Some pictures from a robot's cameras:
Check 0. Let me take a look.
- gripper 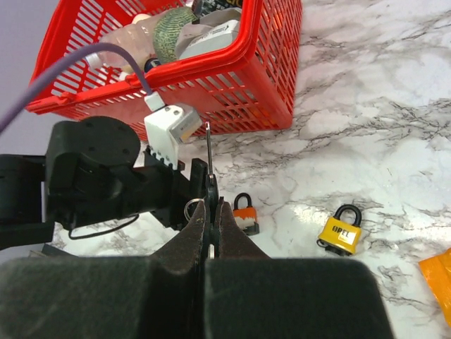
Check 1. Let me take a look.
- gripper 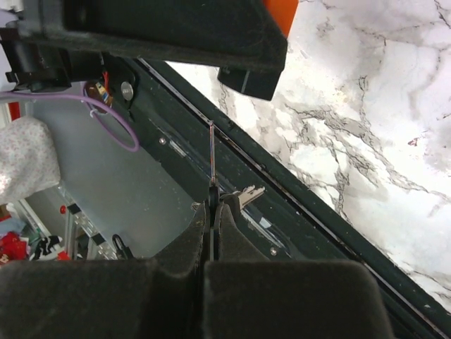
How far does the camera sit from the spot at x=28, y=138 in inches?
25.8
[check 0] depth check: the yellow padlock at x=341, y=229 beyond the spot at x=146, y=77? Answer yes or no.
Yes
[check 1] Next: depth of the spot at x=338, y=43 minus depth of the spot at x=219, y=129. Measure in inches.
-4.9
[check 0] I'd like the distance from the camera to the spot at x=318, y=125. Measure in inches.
17.7
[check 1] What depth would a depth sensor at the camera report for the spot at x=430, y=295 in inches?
11.1
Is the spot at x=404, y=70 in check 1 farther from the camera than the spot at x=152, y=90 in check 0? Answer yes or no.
No
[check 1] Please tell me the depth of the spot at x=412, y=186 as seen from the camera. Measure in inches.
10.1
